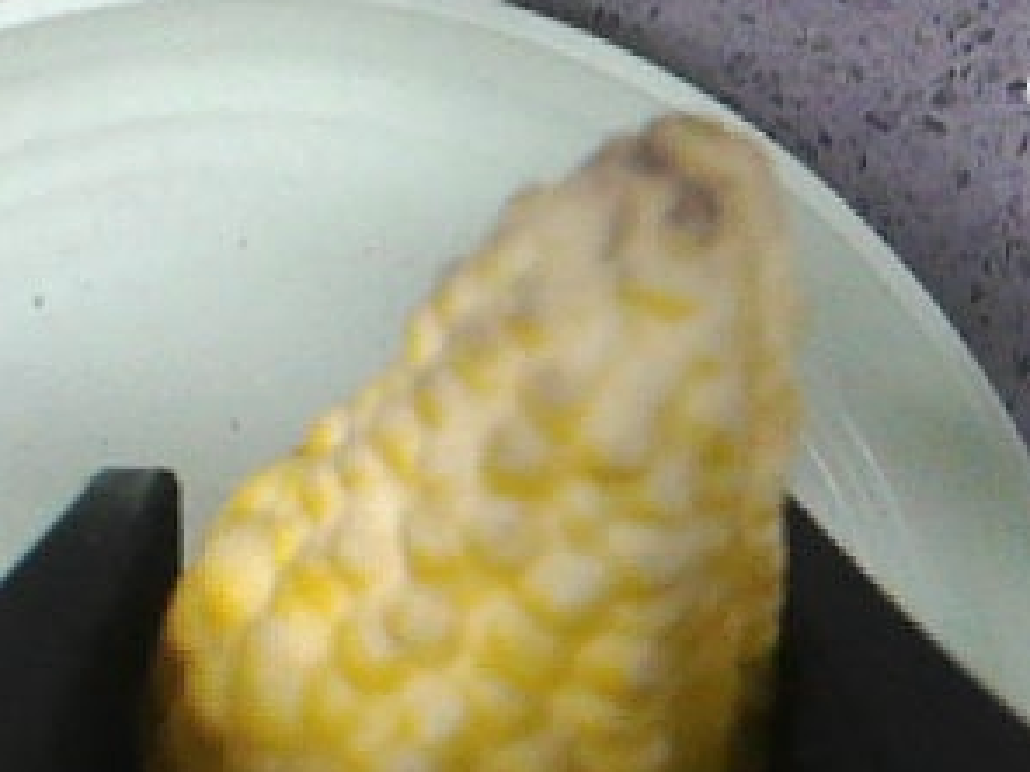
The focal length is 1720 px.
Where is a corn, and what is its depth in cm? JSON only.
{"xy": [468, 672], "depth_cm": 8.8}
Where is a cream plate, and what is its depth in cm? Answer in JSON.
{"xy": [50, 238], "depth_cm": 19.3}
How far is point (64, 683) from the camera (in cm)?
8.7
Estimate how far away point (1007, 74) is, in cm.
24.0
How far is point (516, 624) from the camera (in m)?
0.088
